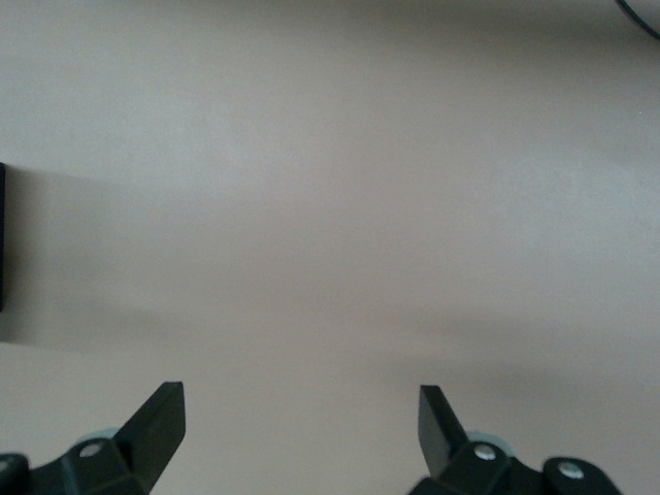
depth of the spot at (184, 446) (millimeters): 585
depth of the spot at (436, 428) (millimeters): 121
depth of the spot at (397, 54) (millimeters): 530
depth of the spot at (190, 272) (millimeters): 564
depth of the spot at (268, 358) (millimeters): 570
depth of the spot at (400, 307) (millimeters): 558
